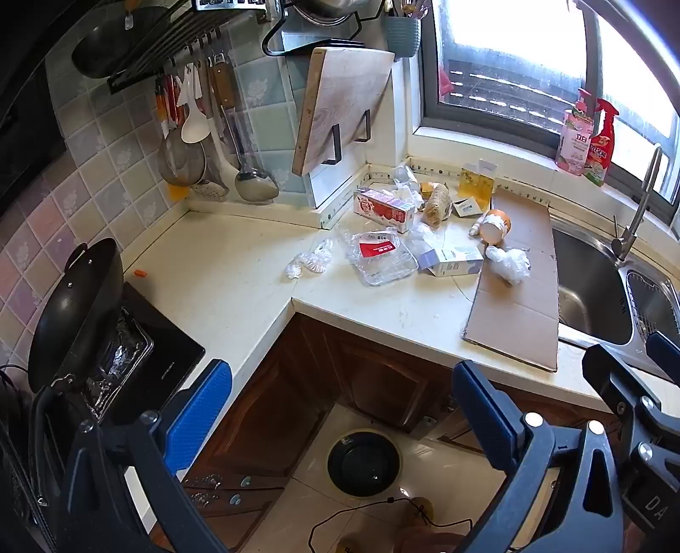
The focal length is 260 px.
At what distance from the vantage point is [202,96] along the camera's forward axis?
36.2 centimetres

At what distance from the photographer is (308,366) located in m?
0.640

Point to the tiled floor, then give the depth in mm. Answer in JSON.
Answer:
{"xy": [446, 472], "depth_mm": 763}

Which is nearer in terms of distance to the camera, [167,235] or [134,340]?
[134,340]

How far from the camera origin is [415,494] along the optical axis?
73.0cm

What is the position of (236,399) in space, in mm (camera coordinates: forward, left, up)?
(399, 176, -192)

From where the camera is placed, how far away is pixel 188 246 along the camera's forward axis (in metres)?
0.597

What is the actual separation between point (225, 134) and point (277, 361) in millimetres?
475

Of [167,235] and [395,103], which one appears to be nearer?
[395,103]

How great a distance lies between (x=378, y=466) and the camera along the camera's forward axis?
2.633 feet

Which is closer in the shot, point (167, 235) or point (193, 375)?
point (193, 375)

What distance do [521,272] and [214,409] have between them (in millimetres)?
445

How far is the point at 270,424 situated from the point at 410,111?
0.891 m

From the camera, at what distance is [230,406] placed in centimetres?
38.6

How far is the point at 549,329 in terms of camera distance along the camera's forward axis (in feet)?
1.028

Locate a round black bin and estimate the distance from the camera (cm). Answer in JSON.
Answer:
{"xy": [364, 464], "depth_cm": 81.9}

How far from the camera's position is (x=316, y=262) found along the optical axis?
1.515 feet

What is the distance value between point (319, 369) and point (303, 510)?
632 millimetres

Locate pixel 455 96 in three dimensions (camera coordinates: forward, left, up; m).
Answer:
(0.608, -0.377, 0.613)
